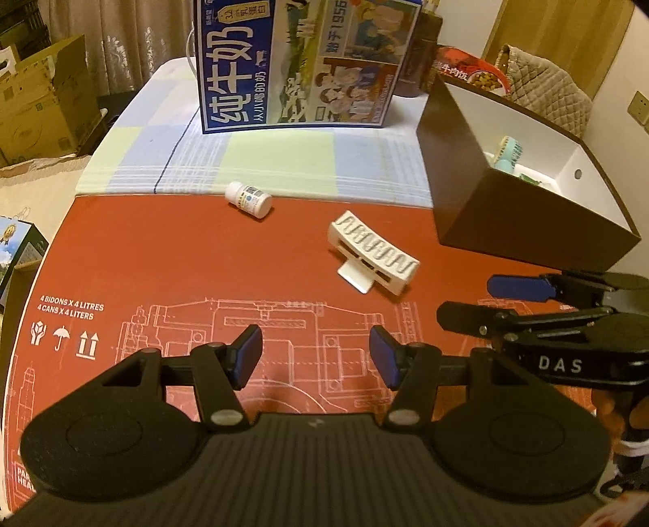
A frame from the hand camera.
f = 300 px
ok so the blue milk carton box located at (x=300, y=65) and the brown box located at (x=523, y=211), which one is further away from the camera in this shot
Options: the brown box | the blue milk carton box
the blue milk carton box
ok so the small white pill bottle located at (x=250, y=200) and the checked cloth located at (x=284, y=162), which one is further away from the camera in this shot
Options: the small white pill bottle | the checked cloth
the checked cloth
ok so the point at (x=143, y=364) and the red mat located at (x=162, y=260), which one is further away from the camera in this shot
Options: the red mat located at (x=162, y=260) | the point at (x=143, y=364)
the red mat located at (x=162, y=260)
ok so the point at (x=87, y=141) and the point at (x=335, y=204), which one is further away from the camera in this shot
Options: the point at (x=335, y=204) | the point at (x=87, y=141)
the point at (x=87, y=141)
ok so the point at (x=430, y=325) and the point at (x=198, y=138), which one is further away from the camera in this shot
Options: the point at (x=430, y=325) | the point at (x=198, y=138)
the point at (x=198, y=138)
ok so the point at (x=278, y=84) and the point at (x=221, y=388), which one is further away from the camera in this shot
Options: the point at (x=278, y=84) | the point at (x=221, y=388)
the point at (x=278, y=84)
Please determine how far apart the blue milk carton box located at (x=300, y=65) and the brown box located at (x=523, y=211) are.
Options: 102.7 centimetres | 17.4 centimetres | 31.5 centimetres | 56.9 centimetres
31.5 centimetres
